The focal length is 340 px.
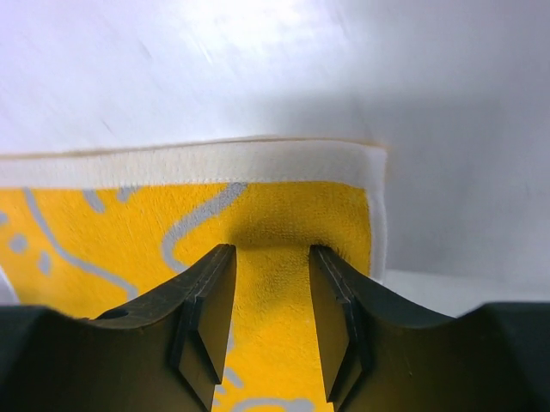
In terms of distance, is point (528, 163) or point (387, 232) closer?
point (528, 163)

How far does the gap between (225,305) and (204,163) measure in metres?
0.06

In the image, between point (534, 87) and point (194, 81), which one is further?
point (194, 81)

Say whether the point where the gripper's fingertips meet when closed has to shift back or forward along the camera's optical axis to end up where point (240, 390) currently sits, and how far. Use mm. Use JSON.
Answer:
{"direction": "forward", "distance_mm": 47}

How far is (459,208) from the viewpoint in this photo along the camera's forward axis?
122 millimetres

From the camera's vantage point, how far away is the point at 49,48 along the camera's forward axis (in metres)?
0.13

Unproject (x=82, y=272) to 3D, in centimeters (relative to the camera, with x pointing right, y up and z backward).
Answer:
(-9.8, -3.5, -17.2)

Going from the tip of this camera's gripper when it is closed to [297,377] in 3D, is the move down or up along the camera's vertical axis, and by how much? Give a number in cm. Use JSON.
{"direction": "down", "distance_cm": 7.3}

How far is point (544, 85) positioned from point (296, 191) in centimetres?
8.2

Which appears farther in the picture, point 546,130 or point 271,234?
point 271,234

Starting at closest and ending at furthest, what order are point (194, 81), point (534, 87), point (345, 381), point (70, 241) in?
point (345, 381) < point (534, 87) < point (194, 81) < point (70, 241)

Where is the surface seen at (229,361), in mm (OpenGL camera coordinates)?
(-24, -86, -184)

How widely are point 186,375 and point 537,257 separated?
0.424 feet

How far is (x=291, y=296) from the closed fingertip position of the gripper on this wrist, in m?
0.03

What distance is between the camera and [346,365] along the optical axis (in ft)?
0.25

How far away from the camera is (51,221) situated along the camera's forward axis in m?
0.16

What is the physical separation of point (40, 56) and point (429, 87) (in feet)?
0.48

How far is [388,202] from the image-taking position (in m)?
0.13

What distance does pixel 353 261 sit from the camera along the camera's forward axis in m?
0.14

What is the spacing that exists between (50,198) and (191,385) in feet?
0.43

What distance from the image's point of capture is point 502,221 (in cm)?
12.1

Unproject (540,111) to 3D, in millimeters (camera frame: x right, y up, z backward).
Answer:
(80, 28, -101)

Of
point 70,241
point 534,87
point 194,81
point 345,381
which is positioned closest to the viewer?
point 345,381

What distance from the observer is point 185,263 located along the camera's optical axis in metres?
0.16

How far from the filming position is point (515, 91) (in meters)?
0.10

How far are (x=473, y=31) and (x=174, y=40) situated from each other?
0.313 ft

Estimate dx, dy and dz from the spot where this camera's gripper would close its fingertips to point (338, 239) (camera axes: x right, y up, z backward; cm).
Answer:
(2.9, 0.5, 1.5)
